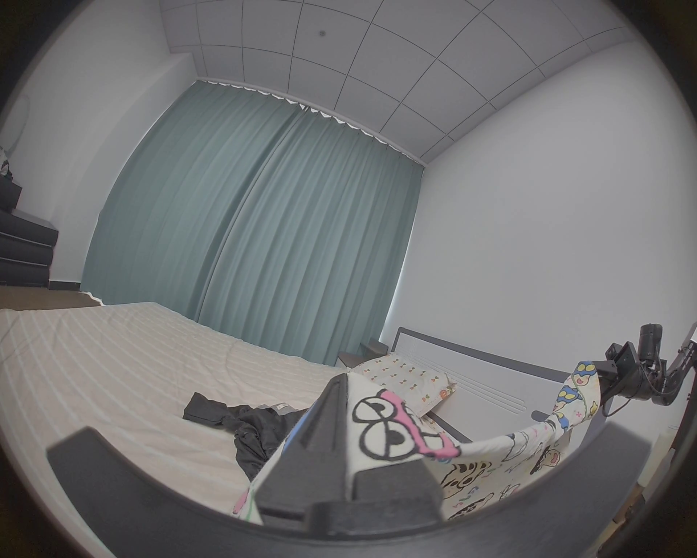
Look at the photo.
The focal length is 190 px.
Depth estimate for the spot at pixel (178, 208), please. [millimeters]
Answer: Approx. 1296 mm.
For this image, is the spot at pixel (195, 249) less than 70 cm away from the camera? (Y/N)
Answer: N.
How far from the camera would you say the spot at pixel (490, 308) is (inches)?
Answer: Approx. 34.0 in.
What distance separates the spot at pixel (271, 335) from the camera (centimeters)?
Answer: Approx. 152.2 cm.
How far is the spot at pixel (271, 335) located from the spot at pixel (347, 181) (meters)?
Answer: Approx. 1.672 m.
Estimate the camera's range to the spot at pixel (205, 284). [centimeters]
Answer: Approx. 135.3 cm.
